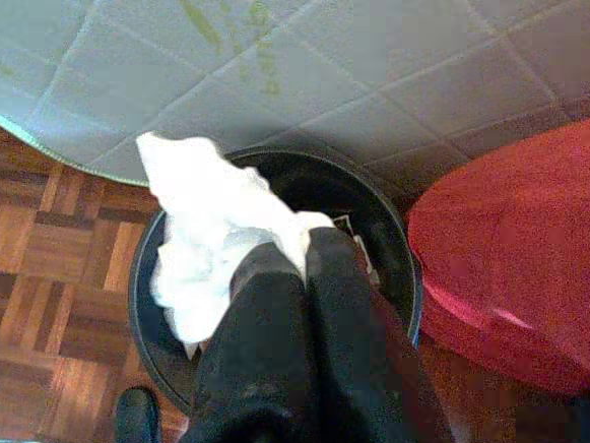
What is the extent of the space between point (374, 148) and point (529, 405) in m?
0.48

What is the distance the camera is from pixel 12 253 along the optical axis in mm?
760

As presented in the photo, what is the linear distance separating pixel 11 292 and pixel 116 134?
43.3 cm

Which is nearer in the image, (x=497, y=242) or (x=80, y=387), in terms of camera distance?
(x=497, y=242)

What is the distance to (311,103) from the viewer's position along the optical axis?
387 mm

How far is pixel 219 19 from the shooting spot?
298mm

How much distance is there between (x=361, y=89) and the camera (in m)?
0.36

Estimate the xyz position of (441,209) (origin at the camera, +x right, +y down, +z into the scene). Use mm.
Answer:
(110, -9, 311)

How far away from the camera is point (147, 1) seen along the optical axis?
0.956 ft

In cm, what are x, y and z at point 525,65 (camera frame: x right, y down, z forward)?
(16.7, -11.3, 29.8)

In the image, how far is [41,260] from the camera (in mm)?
751

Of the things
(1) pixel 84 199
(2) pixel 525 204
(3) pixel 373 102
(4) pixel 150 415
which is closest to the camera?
(2) pixel 525 204

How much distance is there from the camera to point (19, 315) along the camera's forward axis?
0.73m

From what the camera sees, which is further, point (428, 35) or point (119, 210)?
point (119, 210)

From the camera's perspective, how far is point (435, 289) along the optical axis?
16.40 inches

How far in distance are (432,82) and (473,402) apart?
0.52m

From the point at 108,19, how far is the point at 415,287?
0.36 meters

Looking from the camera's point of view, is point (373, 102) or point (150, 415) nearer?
point (373, 102)

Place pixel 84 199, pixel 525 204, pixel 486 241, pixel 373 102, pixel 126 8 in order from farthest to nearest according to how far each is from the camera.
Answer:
pixel 84 199 → pixel 373 102 → pixel 126 8 → pixel 486 241 → pixel 525 204

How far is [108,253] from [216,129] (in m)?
0.41

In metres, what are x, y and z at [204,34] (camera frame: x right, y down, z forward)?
(-0.070, -0.145, 0.316)

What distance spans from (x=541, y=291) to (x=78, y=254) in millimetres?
758

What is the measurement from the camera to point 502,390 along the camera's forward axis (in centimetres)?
63.5
